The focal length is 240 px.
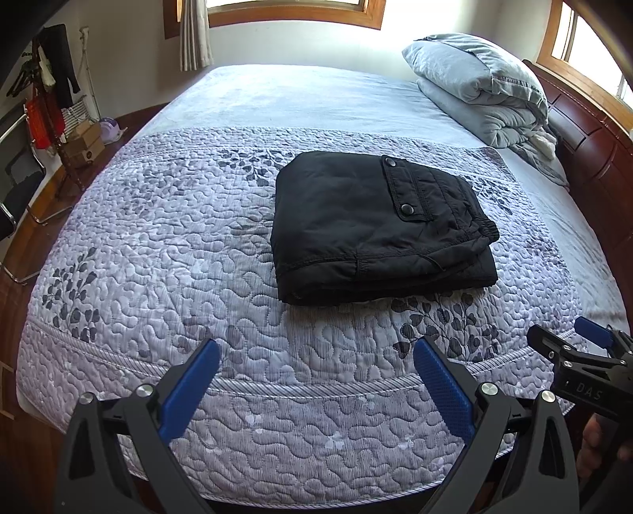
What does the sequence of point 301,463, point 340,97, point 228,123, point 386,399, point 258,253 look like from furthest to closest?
point 340,97 → point 228,123 → point 258,253 → point 386,399 → point 301,463

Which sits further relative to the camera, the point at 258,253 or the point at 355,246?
the point at 258,253

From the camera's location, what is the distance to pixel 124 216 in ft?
1.16

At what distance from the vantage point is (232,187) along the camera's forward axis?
1.370 feet

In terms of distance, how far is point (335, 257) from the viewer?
0.24 meters

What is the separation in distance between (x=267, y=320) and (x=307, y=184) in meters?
0.18

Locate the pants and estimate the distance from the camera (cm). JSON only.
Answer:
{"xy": [376, 229], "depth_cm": 28.7}

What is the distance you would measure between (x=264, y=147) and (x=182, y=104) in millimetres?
571

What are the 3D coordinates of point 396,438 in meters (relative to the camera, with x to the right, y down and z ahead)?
(0.092, 0.196, 0.221)

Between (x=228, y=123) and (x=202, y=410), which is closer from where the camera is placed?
(x=202, y=410)

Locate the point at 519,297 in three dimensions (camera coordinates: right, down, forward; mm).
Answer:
(373, 52, 329)

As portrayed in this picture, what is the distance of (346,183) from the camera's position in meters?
0.31

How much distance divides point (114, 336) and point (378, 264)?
0.35 m

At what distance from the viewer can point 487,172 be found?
568 millimetres

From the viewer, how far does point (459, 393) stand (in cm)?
7.3

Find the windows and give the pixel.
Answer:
(292, 10)

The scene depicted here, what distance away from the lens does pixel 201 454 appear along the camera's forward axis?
187mm

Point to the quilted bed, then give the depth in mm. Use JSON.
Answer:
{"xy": [158, 237], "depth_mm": 332}

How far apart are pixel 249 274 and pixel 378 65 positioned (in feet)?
6.09

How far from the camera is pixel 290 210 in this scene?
0.932ft
